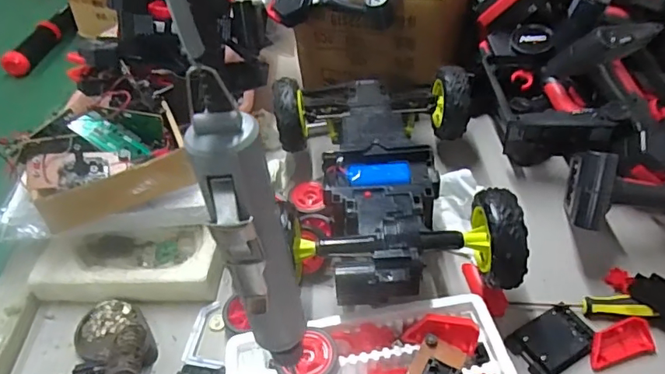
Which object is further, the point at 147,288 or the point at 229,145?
the point at 147,288

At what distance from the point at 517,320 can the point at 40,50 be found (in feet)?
3.243

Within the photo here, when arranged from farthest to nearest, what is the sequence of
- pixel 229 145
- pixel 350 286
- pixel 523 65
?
1. pixel 523 65
2. pixel 350 286
3. pixel 229 145

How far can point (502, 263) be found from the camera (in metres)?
0.441

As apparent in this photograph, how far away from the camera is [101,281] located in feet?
1.804

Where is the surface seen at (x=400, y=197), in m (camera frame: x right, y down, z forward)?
(0.070, 0.011, 0.522)

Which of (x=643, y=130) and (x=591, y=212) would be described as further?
(x=643, y=130)

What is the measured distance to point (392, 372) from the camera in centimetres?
46.0

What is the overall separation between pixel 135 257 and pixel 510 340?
424 millimetres

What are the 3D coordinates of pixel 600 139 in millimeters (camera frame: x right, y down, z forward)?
(318, -56, 592)

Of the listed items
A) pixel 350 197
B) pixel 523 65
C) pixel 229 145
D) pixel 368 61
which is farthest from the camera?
pixel 368 61

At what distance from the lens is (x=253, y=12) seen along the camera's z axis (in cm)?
70.6

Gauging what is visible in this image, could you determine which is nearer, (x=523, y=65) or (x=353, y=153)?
(x=353, y=153)

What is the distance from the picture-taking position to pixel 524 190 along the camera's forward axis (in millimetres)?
644

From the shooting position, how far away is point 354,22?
27.80 inches

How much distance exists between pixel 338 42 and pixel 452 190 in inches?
11.20

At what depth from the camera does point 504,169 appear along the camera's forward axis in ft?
2.216

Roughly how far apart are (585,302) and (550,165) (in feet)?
0.738

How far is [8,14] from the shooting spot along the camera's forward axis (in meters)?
1.222

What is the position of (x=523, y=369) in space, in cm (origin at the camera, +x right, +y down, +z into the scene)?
(17.9, 17.2, 47.0)

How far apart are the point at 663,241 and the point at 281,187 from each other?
46.8 centimetres

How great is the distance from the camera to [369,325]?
49.2 centimetres

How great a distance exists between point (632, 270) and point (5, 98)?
100.3 centimetres
